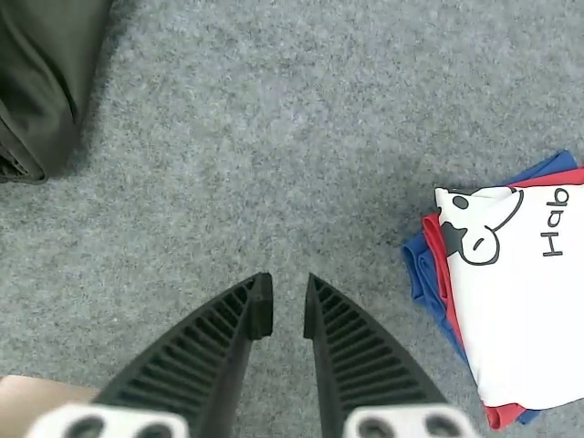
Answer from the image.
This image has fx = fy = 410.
Which is nearer to the camera, would you say: the spot at pixel 557,38 or the spot at pixel 241,107?
the spot at pixel 241,107
Which is nearer to the camera, would you say: the spot at pixel 466,72 or the spot at pixel 195,343?
the spot at pixel 195,343
Which is nearer to the camera, would you say: the spot at pixel 370,254 or the spot at pixel 26,334?
the spot at pixel 26,334
Measure the straight-line distance from the spot at pixel 26,334 to the spot at pixel 295,97. (Unit: centimetres)
22.7 cm
How far away from the viewer does the spot at pixel 295,97 sit? (Unit: centimetres)
29.2 cm
